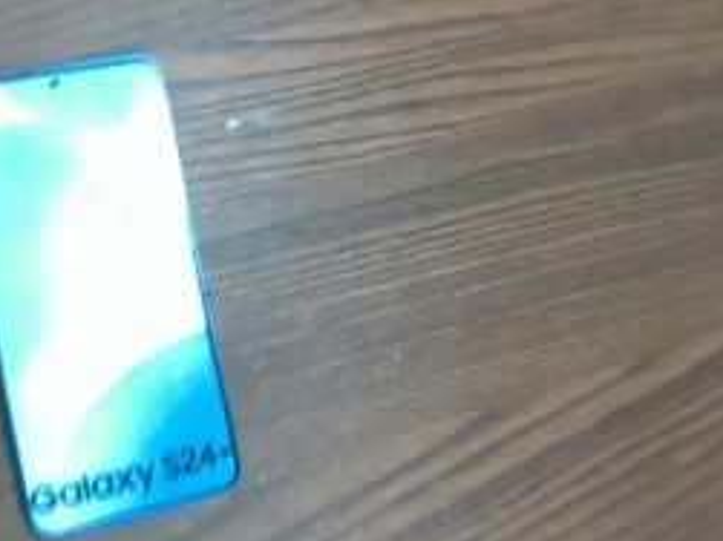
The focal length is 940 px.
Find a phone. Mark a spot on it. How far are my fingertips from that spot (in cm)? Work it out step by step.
Where the fingertips would meet: at (263, 525), depth ≈ 9.5 cm
Phone: at (61, 133), depth ≈ 33.3 cm
Forward = object depth - fingertip depth = 33.3 - 9.5 = 23.8 cm
Right of the fingertips ≈ -7.4 cm
Down from the fingertips ≈ -5.5 cm
Straight-line distance = sqrt(forward^2 + right^2 + down^2) = sqrt(23.8^2 + (-7.4)^2 + (-5.5)^2) = 25.5 cm
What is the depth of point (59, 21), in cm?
34.1
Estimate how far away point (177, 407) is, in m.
0.33
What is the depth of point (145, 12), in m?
0.35
